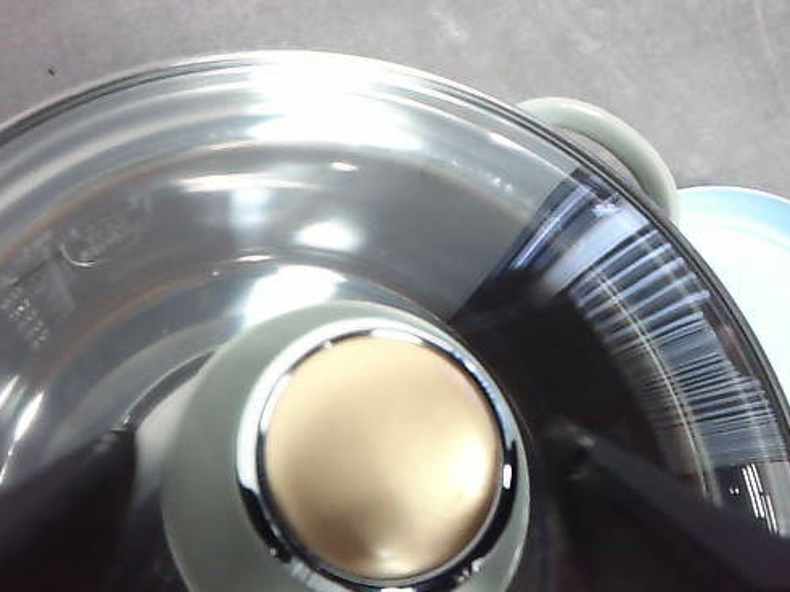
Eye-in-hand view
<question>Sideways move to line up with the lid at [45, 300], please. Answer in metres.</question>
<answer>Left by 0.077 m</answer>
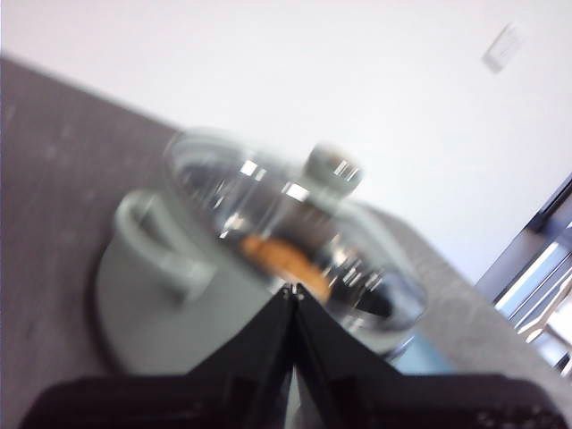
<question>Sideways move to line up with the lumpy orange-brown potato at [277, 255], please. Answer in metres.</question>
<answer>Left by 0.013 m</answer>
